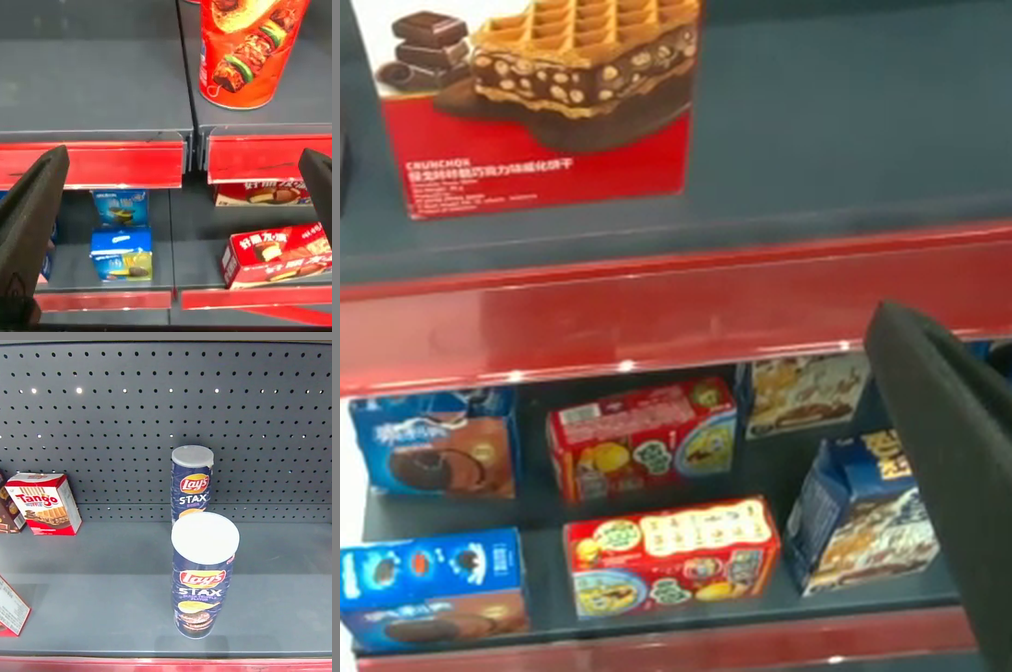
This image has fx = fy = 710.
Question: What's the depth of the red-and-white wafer box at pixel (538, 69) in this frame? I need it in cm. Tell me briefly.
Answer: I'd say 18.3 centimetres.

Question: Depth-wise, the spot at (360, 579) or the spot at (783, 87): which comes first? Tell me briefly.
Answer: The spot at (783, 87).

Question: How far away from the viewer does the spot at (462, 623) sit? I need it in cm. Tell me briefly.
Answer: Somewhere near 43.3 centimetres.

Question: Please tell me the depth of the spot at (948, 100) as seen from the camera. I need it in cm. Tell me briefly.
Answer: 23.9 centimetres, roughly.

Question: how far between the spot at (462, 623) and the spot at (932, 391)
I need it in cm. Tell me briefly.
Answer: Looks like 40.5 centimetres.

Question: What depth does the camera see the spot at (1008, 22) at? I need it in cm. Tell me briefly.
Answer: Its depth is about 26.7 centimetres.

Question: Say the depth of the spot at (932, 391). I need it in cm. Tell me briefly.
Answer: Its depth is about 11.4 centimetres.

